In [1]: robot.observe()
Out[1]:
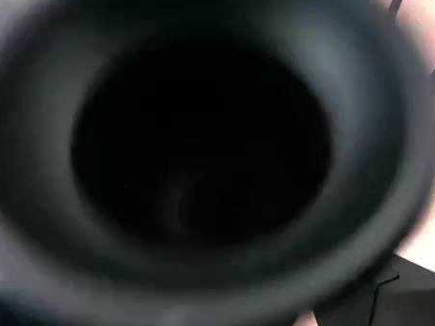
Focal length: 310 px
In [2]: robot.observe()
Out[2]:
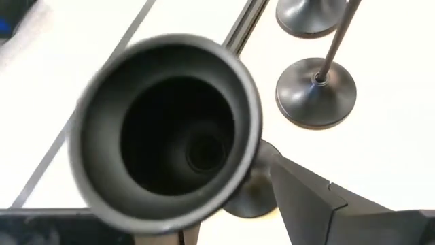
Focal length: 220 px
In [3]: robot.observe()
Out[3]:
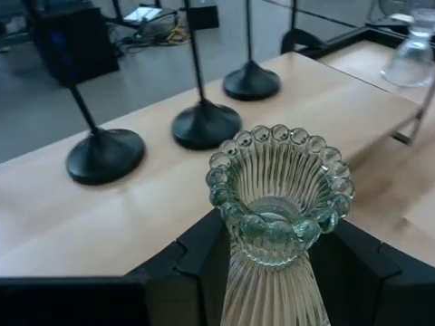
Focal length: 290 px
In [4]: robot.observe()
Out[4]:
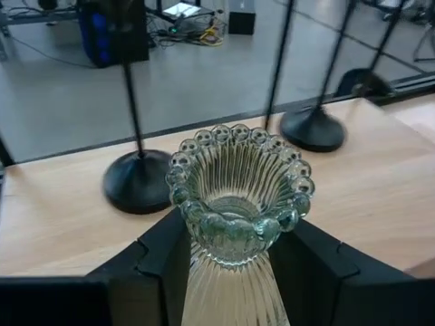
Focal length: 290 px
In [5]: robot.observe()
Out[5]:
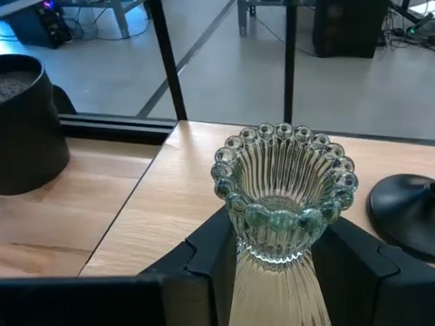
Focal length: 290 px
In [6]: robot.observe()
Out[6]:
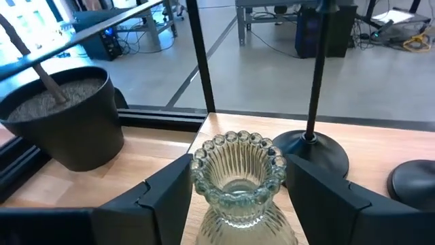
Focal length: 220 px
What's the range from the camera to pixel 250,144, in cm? 10.5
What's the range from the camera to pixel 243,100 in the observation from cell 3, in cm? 32.9
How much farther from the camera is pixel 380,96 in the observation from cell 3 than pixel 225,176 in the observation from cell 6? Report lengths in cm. 20.6
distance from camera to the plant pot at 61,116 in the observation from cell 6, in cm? 22.4
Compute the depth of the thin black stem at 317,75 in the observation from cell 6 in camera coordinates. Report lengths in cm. 14.3
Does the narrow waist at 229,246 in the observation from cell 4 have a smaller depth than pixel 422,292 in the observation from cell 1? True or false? false
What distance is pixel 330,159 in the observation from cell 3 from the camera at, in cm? 8.9
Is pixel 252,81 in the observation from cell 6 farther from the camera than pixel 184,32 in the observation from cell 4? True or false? false
